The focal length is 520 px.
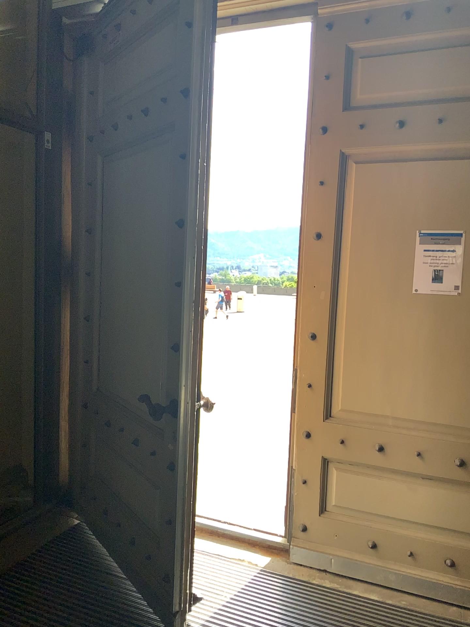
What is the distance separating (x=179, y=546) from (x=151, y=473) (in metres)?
0.34

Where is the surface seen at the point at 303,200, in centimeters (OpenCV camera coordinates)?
(36, -54, 269)

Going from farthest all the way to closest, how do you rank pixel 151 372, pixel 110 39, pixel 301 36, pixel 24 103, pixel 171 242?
1. pixel 24 103
2. pixel 110 39
3. pixel 301 36
4. pixel 151 372
5. pixel 171 242

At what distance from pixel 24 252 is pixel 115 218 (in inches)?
31.8

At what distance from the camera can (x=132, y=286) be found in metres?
2.64

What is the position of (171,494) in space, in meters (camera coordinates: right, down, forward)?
(-0.27, 0.82, 2.28)

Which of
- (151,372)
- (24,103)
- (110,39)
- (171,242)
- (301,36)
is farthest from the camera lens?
(24,103)

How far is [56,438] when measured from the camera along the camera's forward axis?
3262 mm

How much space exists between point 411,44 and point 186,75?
43.3 inches

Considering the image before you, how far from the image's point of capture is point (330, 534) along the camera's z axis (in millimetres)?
2719

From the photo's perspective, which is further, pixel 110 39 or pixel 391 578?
pixel 110 39

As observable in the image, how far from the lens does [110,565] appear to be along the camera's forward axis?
2.69 m

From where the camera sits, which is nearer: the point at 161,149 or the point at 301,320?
the point at 161,149

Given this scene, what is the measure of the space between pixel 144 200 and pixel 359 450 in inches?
64.5

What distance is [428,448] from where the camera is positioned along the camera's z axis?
2.52 meters

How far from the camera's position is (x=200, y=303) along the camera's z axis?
86.5 inches

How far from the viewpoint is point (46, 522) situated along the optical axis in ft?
10.1

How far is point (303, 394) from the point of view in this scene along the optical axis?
2.73 meters

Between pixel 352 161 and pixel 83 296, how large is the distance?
1731mm

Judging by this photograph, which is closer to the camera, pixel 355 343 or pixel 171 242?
pixel 171 242

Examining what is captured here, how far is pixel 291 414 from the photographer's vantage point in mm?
2756

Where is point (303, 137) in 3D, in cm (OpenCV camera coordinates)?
(35, -86, 267)

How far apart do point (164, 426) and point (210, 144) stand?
1.22 m
